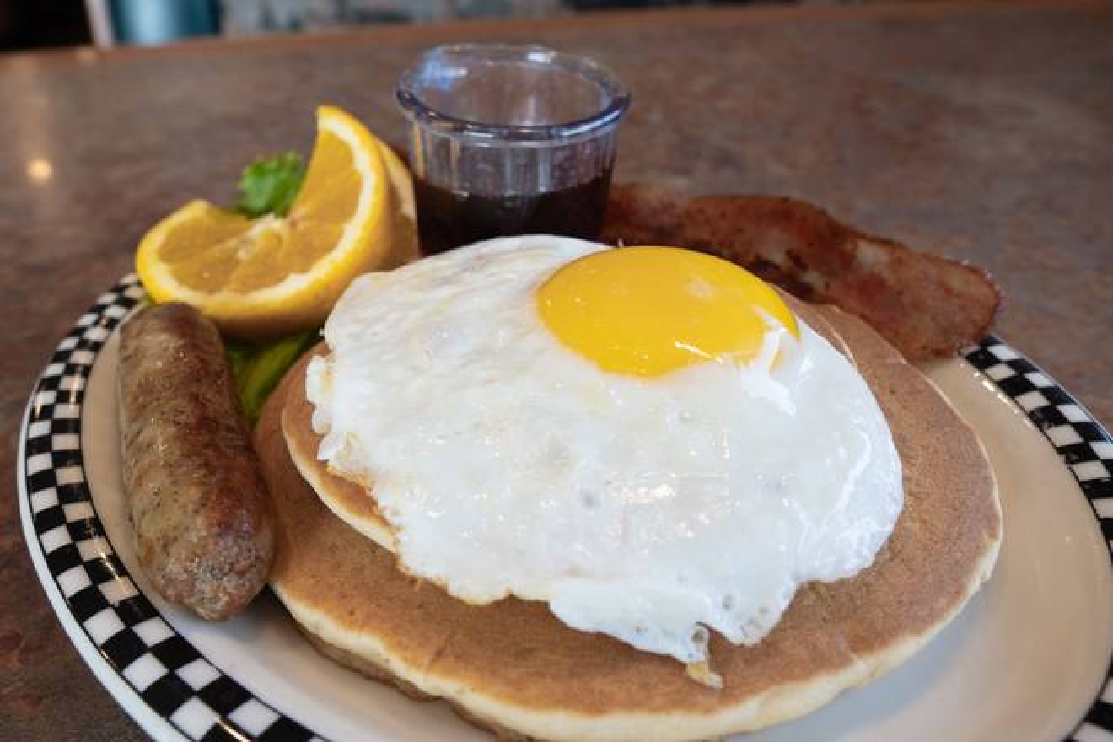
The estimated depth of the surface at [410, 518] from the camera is 0.243 m.
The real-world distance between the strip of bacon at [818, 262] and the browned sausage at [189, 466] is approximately 0.168 m.
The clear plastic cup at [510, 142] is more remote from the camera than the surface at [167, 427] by 0.067 m.
